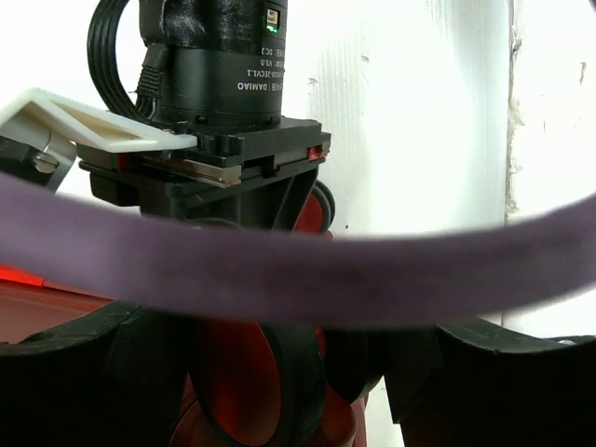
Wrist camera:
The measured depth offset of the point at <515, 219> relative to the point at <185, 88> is 0.181 metres.
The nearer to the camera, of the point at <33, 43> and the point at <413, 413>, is the point at <413, 413>.
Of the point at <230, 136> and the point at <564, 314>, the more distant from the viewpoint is the point at <564, 314>.
